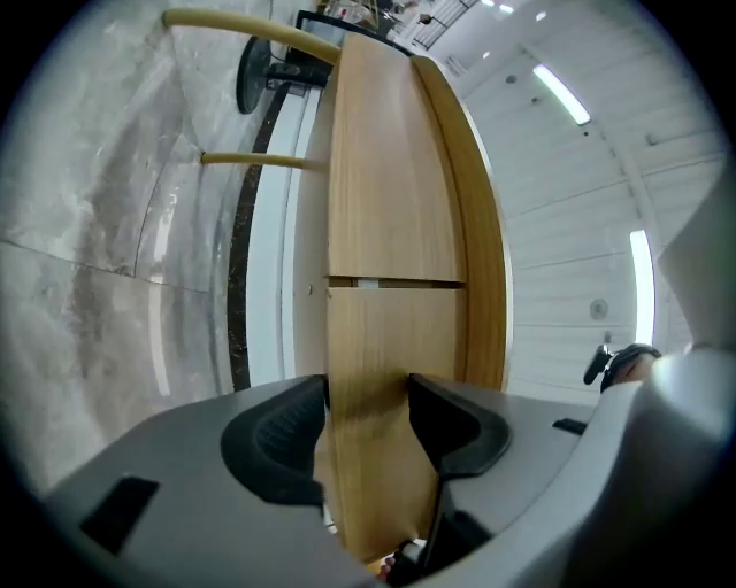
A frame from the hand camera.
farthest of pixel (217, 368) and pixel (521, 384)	pixel (521, 384)
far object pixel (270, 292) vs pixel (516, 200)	pixel (516, 200)
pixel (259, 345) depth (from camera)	83.4 centimetres
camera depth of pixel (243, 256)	82.3 centimetres
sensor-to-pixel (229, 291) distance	76.7 centimetres
